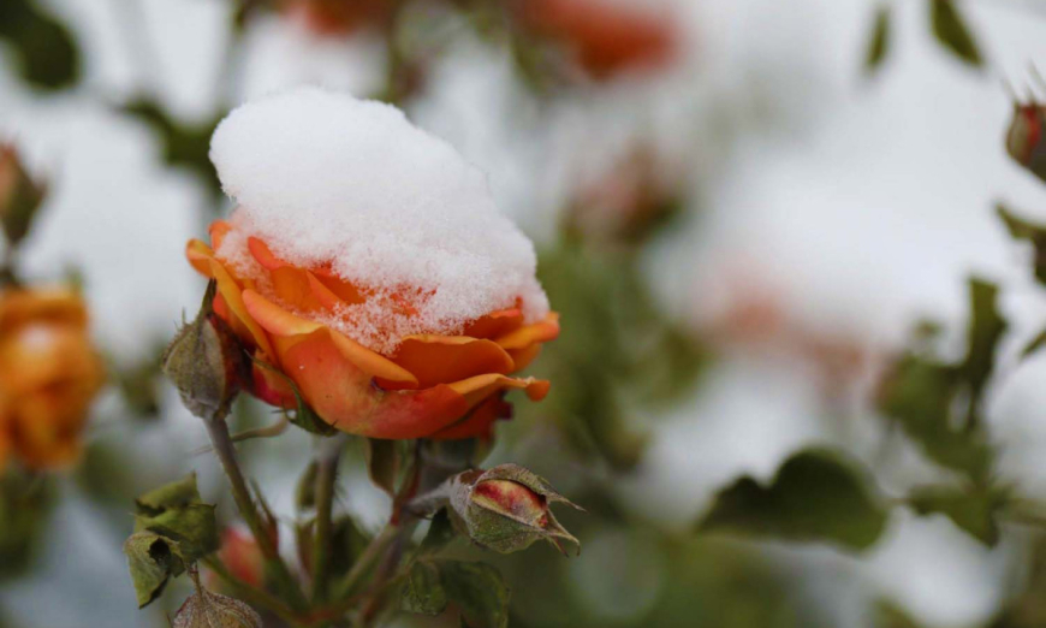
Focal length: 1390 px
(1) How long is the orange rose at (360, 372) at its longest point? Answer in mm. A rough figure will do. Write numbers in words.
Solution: fifty-seven millimetres
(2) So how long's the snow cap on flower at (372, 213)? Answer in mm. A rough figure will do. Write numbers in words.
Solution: sixty millimetres
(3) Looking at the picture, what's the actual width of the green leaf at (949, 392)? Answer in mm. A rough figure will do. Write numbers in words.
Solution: twenty-two millimetres
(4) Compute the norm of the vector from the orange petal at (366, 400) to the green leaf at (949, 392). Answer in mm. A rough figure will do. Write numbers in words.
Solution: one hundred sixty-four millimetres
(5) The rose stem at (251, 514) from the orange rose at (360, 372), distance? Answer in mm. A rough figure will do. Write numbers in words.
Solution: thirty-nine millimetres
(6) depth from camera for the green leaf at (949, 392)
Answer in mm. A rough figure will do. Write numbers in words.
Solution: three hundred twenty millimetres
